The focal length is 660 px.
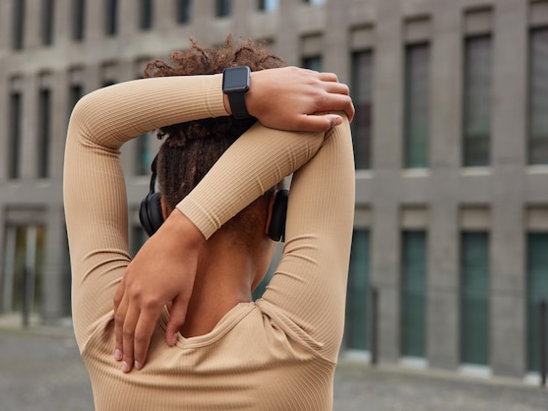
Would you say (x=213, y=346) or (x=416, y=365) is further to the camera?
(x=416, y=365)

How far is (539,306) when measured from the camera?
12.4m

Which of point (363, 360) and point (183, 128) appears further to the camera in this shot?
point (363, 360)

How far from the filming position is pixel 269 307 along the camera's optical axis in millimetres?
1276

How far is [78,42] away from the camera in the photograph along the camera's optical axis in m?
19.6

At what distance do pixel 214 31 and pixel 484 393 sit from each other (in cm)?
1098

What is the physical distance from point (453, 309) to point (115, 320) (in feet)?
42.3

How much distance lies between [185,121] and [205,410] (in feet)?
1.84

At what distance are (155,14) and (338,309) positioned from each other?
17.9m

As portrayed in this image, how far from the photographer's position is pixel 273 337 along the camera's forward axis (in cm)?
125

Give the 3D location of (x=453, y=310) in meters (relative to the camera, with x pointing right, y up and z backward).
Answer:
(3.65, -2.13, -13.41)

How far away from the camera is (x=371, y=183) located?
14478 mm

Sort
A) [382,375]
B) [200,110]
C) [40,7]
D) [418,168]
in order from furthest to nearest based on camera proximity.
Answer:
[40,7]
[418,168]
[382,375]
[200,110]

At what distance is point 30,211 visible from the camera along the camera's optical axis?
2003 centimetres

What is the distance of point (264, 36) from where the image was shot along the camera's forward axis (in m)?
16.3

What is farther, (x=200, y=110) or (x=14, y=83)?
(x=14, y=83)

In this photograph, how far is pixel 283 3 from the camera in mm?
15781

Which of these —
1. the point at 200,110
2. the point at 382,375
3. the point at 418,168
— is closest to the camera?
the point at 200,110

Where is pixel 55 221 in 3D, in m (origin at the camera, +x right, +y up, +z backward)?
(-6.40, -0.48, -19.29)

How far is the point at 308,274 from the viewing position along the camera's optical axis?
126cm

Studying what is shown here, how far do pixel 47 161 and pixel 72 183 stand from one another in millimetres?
19940

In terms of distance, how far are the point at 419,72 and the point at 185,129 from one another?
13818mm

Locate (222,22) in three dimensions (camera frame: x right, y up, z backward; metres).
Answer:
(-1.31, 4.72, -16.92)
